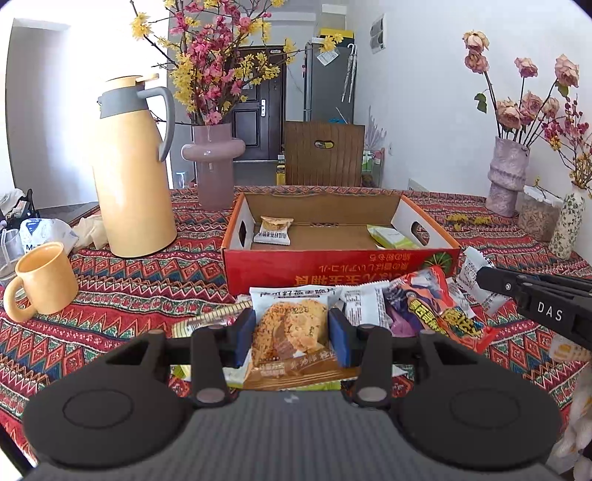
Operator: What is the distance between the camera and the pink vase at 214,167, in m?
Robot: Maybe 0.582m.
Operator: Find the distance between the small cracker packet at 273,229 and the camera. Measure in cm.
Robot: Its depth is about 49.6cm.
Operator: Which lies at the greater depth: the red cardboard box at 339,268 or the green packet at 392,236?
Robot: The green packet is farther.
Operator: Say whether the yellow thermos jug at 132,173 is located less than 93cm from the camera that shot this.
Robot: yes
